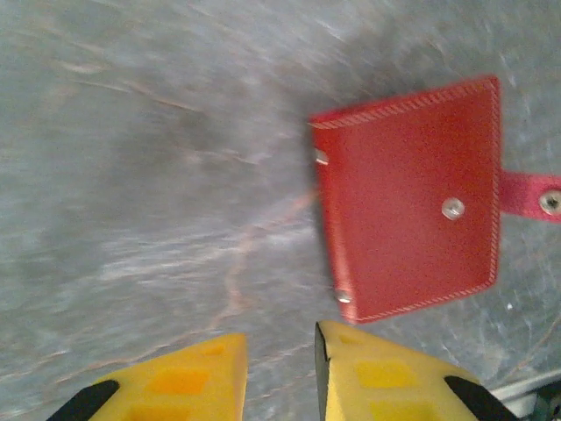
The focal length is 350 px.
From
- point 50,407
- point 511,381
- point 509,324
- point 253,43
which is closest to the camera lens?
point 253,43

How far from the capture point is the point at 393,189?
14.5 centimetres

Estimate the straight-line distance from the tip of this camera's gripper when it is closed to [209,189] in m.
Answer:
0.078

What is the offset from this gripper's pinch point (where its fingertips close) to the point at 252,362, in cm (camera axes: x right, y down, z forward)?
(-1.5, 4.9, 9.6)

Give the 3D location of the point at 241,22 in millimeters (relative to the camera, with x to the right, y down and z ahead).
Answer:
(-13, -72, 130)

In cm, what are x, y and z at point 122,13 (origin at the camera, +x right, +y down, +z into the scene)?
(-5.4, -6.9, 12.0)

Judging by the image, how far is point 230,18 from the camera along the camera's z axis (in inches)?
5.08

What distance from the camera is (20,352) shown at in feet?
0.504

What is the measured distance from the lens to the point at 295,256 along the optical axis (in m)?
0.173

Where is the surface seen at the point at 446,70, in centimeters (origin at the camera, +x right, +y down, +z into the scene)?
(7.9, -6.5, 15.9)

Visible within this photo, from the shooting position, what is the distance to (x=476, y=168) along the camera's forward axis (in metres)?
0.147

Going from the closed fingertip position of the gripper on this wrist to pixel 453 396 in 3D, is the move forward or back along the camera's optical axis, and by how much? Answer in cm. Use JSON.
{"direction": "back", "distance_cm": 3.7}

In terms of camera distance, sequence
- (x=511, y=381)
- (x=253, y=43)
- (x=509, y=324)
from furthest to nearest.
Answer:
(x=511, y=381), (x=509, y=324), (x=253, y=43)

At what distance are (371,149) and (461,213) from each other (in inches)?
2.16

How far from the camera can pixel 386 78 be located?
0.152 metres

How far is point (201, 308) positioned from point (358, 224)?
0.086m

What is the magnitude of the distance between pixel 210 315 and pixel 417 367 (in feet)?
0.407

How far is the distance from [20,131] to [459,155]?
6.73 inches

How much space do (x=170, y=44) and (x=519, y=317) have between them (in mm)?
272

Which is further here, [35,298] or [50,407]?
[50,407]

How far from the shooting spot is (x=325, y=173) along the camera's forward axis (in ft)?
0.468

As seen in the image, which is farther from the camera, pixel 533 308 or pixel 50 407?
pixel 533 308

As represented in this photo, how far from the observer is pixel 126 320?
0.530ft

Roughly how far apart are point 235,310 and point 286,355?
0.045 m

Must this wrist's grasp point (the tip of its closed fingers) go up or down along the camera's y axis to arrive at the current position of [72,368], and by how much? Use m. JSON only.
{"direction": "down", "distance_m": 0.040}

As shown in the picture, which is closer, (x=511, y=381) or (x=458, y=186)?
(x=458, y=186)

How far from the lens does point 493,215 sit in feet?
0.518
